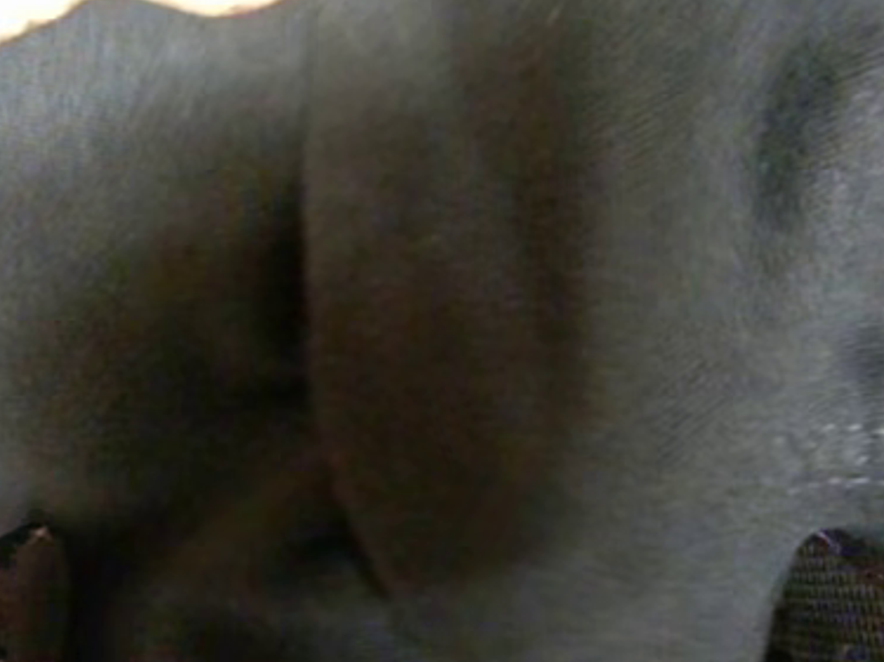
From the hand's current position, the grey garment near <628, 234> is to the right.
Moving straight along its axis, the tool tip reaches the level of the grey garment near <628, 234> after 0.6 inches.
